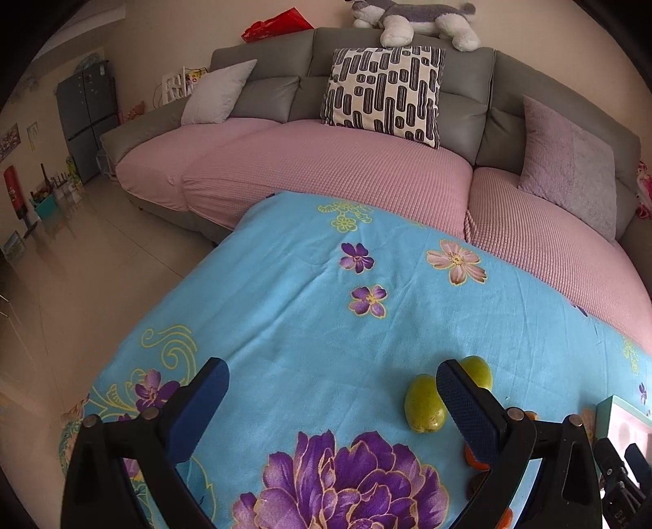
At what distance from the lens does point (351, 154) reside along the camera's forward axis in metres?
0.528

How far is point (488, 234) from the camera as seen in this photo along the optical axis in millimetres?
390

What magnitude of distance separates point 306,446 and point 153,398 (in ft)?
0.490

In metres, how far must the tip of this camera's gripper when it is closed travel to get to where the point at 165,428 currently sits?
0.091

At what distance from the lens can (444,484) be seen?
0.142 m

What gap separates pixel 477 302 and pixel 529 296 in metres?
0.101

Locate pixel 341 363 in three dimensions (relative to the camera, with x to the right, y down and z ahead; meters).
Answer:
(0.010, 0.069, 0.217)

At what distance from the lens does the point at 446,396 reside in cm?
9.6

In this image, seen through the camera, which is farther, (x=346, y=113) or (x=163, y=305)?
(x=346, y=113)

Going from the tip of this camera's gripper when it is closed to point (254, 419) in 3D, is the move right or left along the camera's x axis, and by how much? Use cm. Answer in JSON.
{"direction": "left", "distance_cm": 6.2}

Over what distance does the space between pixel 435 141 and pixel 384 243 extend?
1.787ft

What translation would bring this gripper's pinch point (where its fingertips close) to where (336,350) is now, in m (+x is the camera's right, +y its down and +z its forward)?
(0.006, 0.024, 0.094)

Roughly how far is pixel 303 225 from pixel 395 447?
0.288 meters

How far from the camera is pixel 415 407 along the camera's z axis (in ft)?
0.566

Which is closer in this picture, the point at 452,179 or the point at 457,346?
the point at 457,346

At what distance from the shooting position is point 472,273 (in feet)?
0.953

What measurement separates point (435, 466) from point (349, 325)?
0.517 ft

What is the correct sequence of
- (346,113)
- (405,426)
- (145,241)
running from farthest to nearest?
(145,241), (346,113), (405,426)

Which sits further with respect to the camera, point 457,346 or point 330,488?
point 457,346

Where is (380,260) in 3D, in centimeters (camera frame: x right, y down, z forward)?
(6.1, -3.2, 29.8)

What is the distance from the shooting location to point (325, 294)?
0.265 metres

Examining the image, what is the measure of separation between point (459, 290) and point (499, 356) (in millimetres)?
93

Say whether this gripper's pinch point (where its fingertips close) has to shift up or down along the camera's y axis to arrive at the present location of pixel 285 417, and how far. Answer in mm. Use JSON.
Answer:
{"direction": "down", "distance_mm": 71}

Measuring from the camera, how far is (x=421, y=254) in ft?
1.009

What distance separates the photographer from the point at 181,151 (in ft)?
2.258

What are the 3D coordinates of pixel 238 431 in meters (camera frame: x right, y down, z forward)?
(-0.075, 0.118, 0.168)

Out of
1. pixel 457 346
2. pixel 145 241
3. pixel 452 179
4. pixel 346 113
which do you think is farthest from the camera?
pixel 145 241
